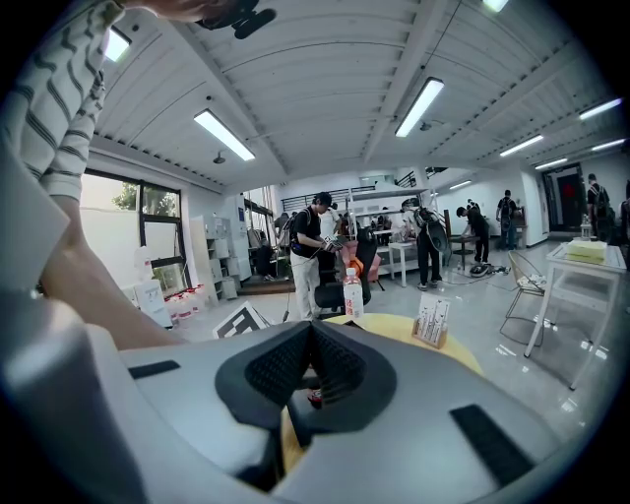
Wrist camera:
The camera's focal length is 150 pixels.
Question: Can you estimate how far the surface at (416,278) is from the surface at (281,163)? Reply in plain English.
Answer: Somewhere around 3.63 m.

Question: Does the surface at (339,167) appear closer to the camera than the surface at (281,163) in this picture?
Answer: no

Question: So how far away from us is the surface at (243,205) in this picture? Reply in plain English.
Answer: Around 4.59 m.

